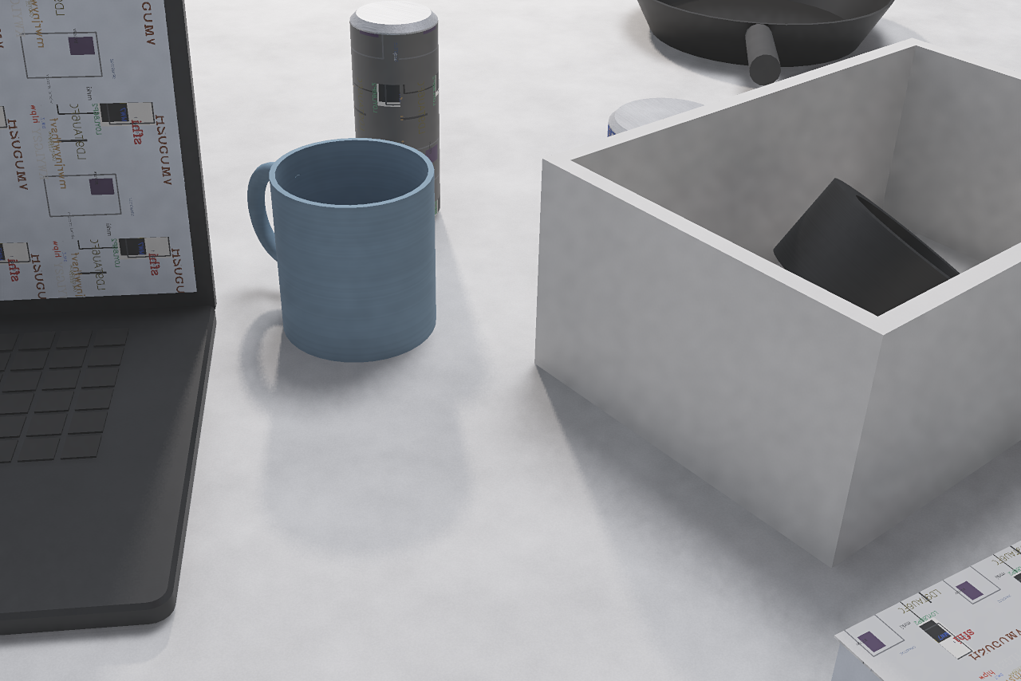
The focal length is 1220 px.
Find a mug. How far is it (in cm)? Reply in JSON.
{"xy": [351, 252], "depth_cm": 61.8}
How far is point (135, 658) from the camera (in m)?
0.478
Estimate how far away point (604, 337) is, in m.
0.601
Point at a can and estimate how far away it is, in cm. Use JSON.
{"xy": [397, 77], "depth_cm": 72.6}
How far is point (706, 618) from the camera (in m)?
0.502
